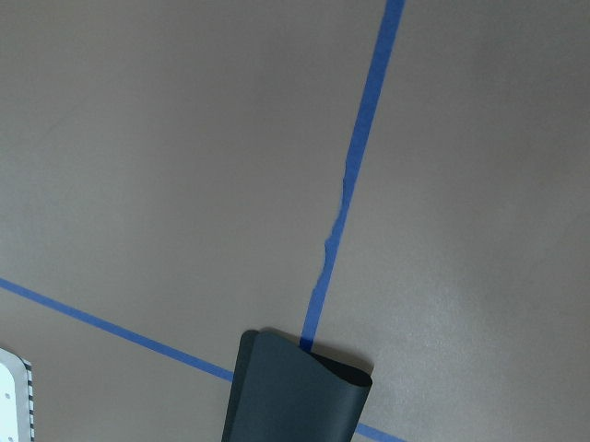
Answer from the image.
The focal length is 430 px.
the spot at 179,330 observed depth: 0.333 m
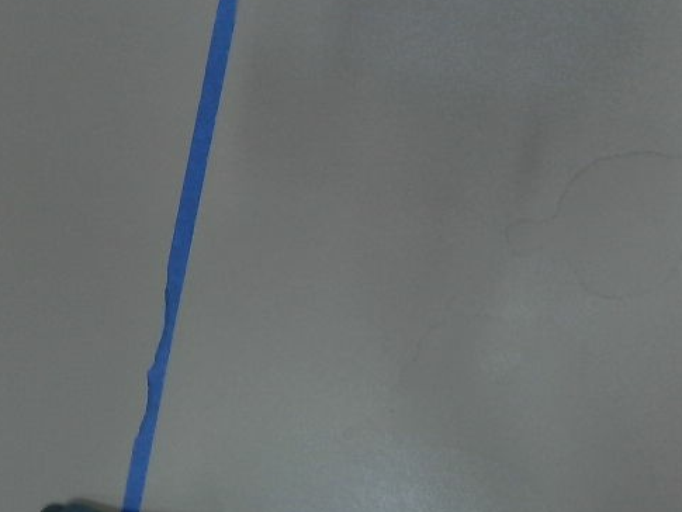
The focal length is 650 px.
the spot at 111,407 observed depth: 0.350 m
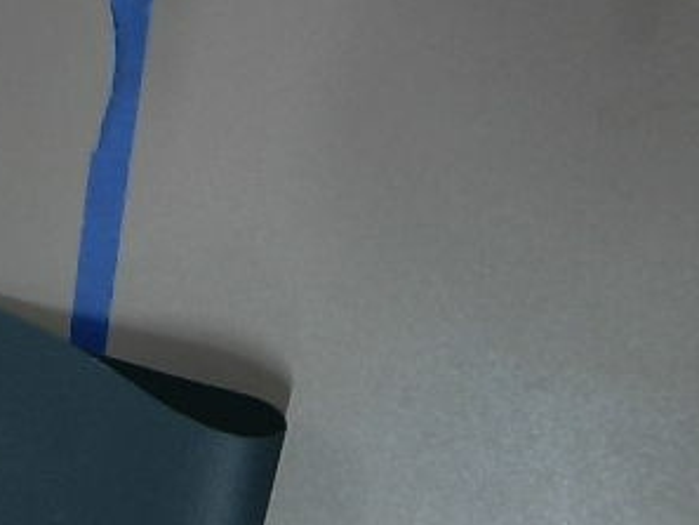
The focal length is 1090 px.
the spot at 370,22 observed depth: 0.192 m
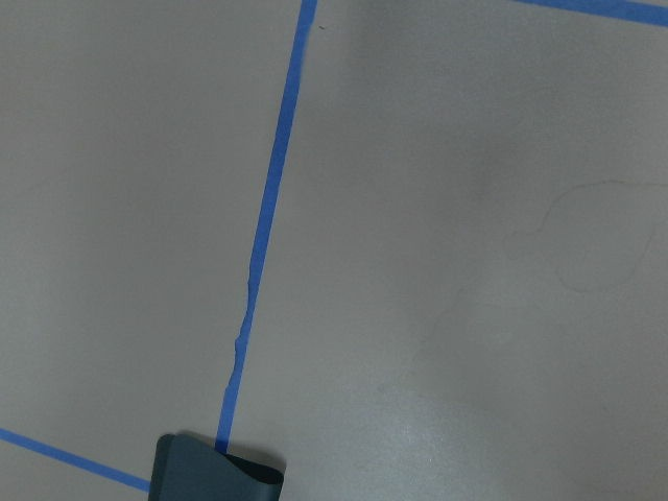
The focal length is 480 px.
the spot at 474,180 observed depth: 0.300 m
